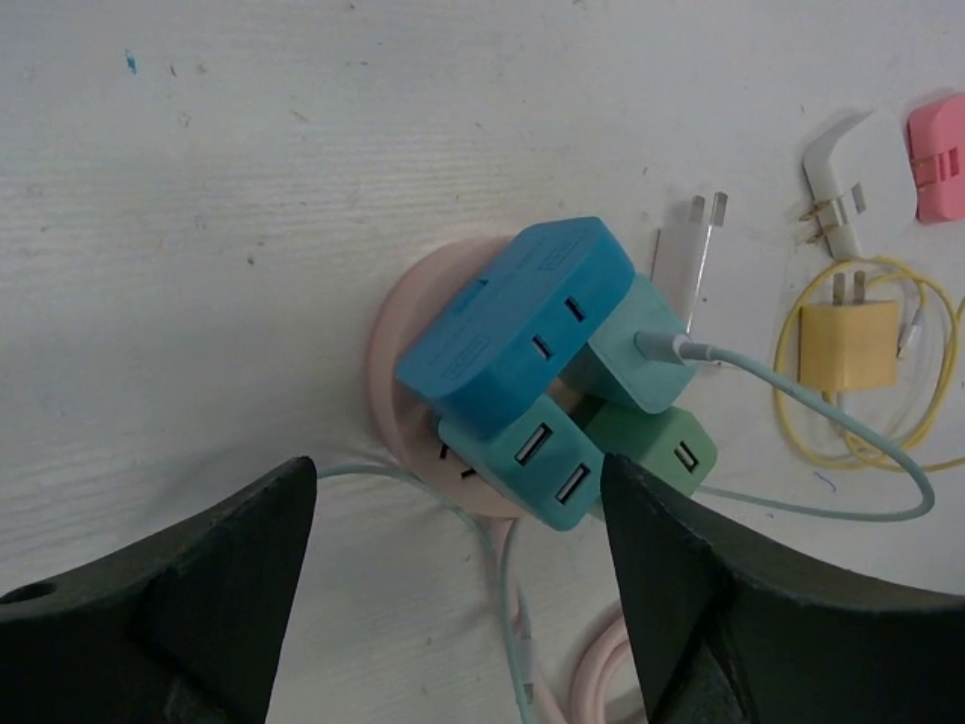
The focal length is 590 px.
Question: Suppose the image is mirrored top-to-bottom; is the white plug near (855, 166) then positioned lower in it than the green block near (668, 444)?
Answer: yes

Question: If the wrist rolled 180 degrees so the camera is upside down, would the green block near (668, 444) show up to the right or left of the pink round socket near (427, 287)?
Answer: left

Question: If the camera moved only as far as the blue block near (520, 320) is away, would it still fall short of the white plug near (855, 166)?
Answer: yes

Question: If the gripper visits the green block near (668, 444) and then comes home, is the homeward part of the trip rightward as seen from the wrist camera?
Answer: no

Question: Suppose a robot drags the white plug near (855, 166) a little to the right. Relative to the image, is that away from the centre or toward the centre?
Answer: away from the centre

Question: Suppose a cable pulls the blue block near (520, 320) and the white plug near (855, 166) toward the lens at the same speed. Does the blue block near (520, 320) arrive first?
Answer: yes

